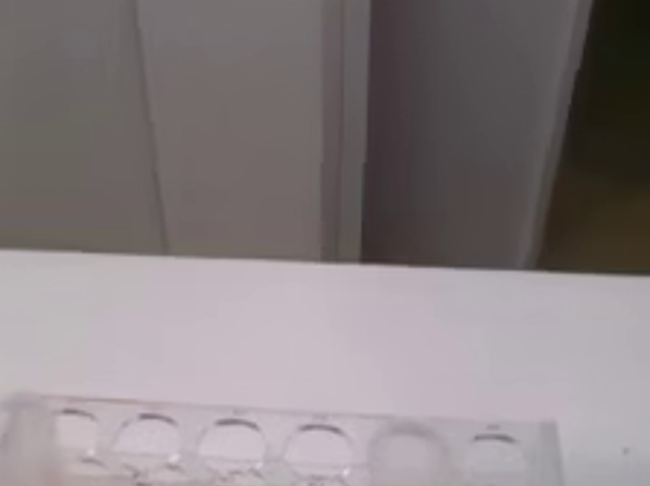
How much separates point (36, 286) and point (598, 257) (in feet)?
4.108

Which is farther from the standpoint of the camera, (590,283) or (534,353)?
(590,283)

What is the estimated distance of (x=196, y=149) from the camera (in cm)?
137.1

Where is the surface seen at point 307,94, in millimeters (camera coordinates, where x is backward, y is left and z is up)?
(-1115, 22, 170)

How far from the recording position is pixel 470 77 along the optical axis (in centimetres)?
128.7

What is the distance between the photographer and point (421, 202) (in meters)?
1.481

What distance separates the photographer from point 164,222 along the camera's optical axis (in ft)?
5.098

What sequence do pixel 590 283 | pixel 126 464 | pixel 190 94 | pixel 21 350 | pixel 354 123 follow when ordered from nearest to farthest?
pixel 126 464, pixel 21 350, pixel 590 283, pixel 354 123, pixel 190 94

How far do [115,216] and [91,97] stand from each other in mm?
240

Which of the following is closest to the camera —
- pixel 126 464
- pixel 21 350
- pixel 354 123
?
pixel 126 464

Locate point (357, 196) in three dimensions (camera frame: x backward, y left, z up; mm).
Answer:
(-1233, -39, 58)

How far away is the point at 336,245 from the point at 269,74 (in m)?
0.256

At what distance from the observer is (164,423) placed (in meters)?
0.406

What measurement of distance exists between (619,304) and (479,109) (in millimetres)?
784

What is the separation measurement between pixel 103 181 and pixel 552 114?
719 mm

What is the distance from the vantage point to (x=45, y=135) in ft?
4.898

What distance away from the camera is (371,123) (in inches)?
57.51

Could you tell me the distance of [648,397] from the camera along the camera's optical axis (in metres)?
0.503

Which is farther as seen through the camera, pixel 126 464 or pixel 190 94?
pixel 190 94

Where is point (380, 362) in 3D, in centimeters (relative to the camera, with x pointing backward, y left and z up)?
(-51.9, -3.0, -6.6)

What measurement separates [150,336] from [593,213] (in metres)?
1.322

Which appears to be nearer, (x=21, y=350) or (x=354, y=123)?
(x=21, y=350)

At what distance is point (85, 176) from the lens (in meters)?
1.540
